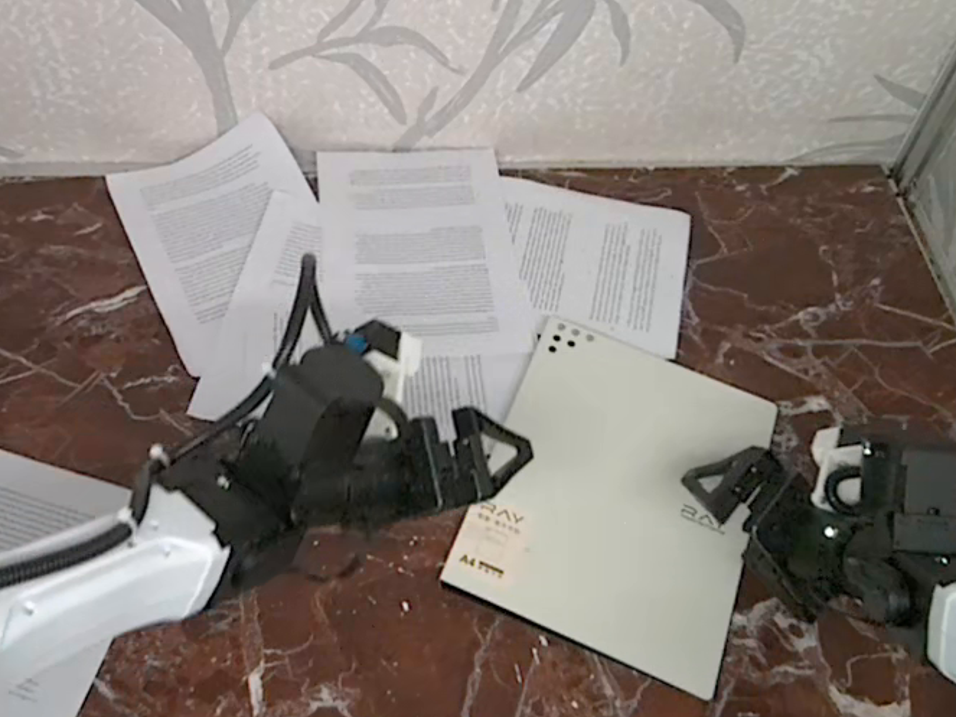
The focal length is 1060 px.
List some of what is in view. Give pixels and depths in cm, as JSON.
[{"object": "printed sheet", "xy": [201, 205], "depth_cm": 121.5}]
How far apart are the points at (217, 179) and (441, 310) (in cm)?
31.7
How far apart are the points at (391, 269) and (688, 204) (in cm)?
35.8
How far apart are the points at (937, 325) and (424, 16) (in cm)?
62.8
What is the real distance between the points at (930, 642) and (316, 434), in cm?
39.5
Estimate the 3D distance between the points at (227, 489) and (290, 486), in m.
0.039
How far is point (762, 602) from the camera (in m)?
0.915
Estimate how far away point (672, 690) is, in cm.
86.1
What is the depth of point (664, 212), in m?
1.201
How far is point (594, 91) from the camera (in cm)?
120.8
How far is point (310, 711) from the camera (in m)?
0.859
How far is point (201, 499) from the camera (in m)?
0.626
